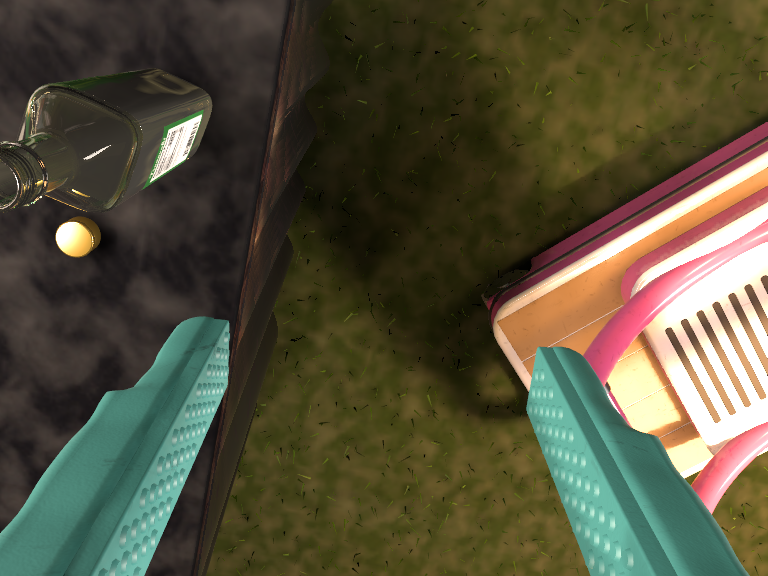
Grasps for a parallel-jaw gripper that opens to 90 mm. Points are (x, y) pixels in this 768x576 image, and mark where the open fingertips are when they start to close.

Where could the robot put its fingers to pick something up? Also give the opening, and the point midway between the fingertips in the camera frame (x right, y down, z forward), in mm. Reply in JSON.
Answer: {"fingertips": [[61, 208], [102, 259]], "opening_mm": 53, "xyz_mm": [-256, -46, 612]}

